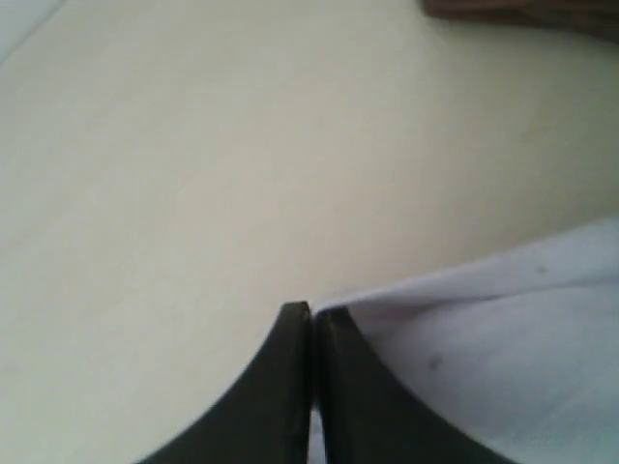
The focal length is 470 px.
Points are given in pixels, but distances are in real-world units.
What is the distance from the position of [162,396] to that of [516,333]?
0.380 feet

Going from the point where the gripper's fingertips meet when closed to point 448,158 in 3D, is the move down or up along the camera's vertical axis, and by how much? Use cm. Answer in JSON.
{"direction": "up", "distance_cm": 4.9}

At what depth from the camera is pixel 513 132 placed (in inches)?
6.15

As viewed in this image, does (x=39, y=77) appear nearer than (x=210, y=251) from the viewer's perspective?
No

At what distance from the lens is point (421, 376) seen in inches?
5.54

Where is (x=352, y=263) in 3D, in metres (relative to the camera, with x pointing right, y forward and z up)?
(0.015, 0.159, -0.018)

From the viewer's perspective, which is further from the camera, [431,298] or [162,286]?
[162,286]

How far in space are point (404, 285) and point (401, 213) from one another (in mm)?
25

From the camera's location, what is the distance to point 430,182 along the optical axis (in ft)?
0.523

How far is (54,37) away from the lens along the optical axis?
23.9 cm

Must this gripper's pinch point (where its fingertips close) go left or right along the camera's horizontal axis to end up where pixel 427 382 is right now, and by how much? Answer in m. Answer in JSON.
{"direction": "right", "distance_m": 0.033}

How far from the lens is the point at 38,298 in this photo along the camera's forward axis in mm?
192

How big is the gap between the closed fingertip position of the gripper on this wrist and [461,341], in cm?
4.8

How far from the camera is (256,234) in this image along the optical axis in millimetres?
173

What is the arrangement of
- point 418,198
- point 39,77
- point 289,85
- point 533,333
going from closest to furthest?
point 533,333
point 418,198
point 289,85
point 39,77

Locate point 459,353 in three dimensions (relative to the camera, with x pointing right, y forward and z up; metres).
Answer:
(0.044, 0.139, -0.041)

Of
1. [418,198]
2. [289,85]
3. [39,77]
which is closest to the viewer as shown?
[418,198]

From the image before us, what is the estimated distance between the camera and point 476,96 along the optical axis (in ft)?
0.537

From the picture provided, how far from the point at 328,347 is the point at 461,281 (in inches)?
2.69

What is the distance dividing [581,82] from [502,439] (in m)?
0.111

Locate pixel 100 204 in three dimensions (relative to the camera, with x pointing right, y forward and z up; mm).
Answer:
(-86, 198, 2)

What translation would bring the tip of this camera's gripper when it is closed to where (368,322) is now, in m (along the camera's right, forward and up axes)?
(0.018, 0.031, -0.003)

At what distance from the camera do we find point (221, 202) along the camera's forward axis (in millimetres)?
181

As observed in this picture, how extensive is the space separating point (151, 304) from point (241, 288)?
3.6cm

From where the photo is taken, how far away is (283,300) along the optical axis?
162mm

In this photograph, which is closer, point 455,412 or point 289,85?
point 455,412

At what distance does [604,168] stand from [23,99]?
24.5 centimetres
